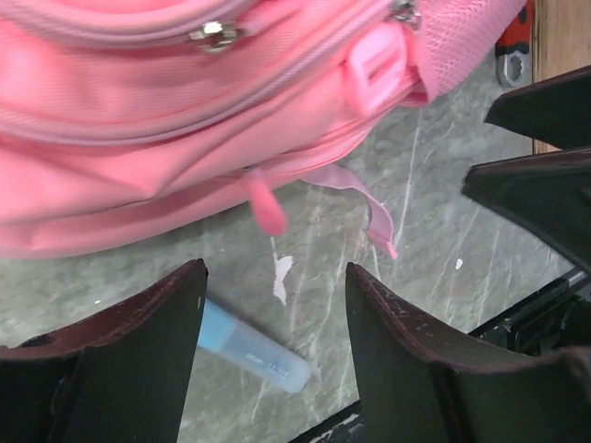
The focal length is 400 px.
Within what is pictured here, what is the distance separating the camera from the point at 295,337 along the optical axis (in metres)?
0.270

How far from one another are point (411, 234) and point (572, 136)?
151 mm

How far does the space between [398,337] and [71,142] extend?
0.100m

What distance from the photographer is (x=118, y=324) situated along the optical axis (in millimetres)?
85

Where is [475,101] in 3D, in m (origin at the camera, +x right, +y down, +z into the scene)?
(0.149, -0.100, 0.330)

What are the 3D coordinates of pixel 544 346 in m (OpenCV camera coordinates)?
(0.267, 0.134, 0.426)

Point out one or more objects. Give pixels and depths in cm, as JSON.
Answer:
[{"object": "blue tube", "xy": [257, 349], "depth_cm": 23.7}]

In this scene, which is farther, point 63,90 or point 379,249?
point 379,249

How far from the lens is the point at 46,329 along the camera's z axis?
19.3 centimetres

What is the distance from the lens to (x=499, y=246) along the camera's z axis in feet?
1.235

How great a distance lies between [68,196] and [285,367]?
0.179m

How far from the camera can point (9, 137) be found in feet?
0.350

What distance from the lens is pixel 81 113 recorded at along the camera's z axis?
110mm

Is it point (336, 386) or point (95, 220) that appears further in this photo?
point (336, 386)

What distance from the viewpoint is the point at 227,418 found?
0.252 metres

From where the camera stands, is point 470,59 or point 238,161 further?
point 470,59

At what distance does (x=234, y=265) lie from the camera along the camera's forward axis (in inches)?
9.43

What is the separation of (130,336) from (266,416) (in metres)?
0.218
